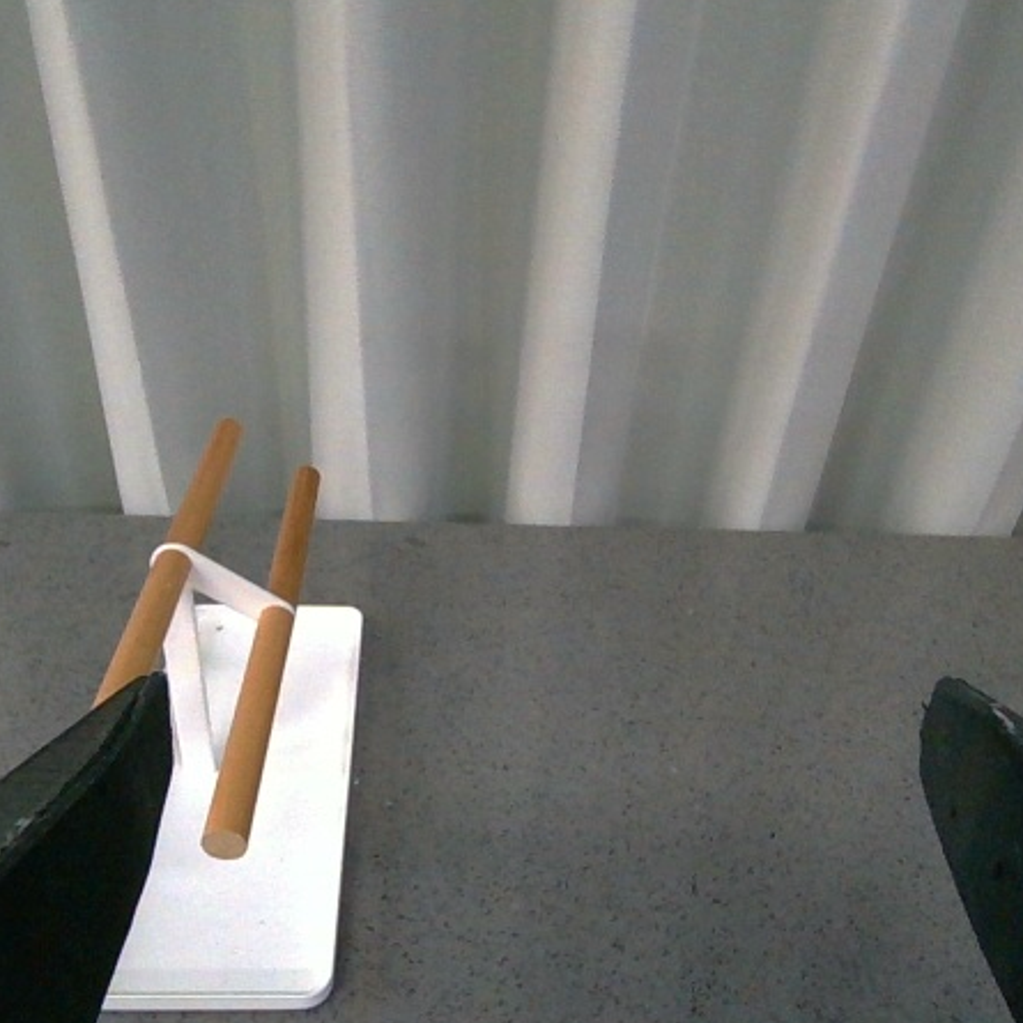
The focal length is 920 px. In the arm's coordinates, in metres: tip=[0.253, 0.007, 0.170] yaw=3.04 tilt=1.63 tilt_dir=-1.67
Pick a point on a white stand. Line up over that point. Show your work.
White stand: pixel (233, 934)
Where the gripper would land: below the picture
Offset right in the picture ~ -0.092 m
Offset up in the picture ~ 0.182 m
Picture right, in the arm's axes = (cos(yaw), sin(yaw)) = (cos(3.04), sin(3.04)) = (-0.995, 0.101)
Picture up, in the arm's axes = (-sin(yaw), cos(yaw)) = (-0.101, -0.995)
Move = offset right * picture right + offset up * picture up = -0.092 * (-0.995, 0.101) + 0.182 * (-0.101, -0.995) = (0.073, -0.190) m
New position = tip + move = (0.253, 0.007) + (0.073, -0.190) = (0.326, -0.183) m
Distance to move = sqrt(0.073**2 + (-0.190)**2) = 0.204 m
Lined up already (within 0.02 m)? 0.204 >= 0.02, so no
